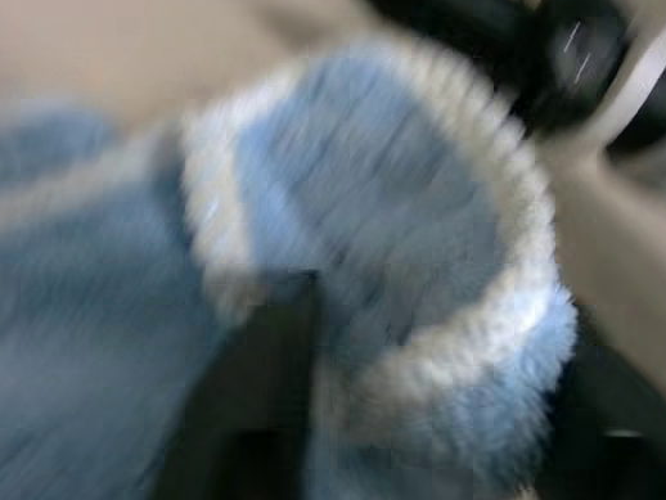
Please compute the straight-line distance between the point at (261, 210) and the point at (221, 265). Answer in m. Leave out the unit.
0.016

What distance separates the point at (282, 370) from the camera? Answer in m. Leave out the unit.
0.067

Point to the towel. If it isn't there, say skip.
(376, 217)

